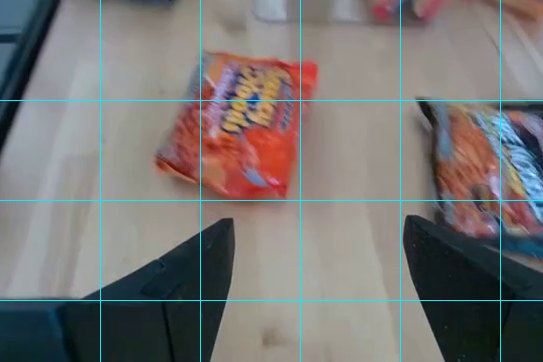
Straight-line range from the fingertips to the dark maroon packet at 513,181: 0.210 m.
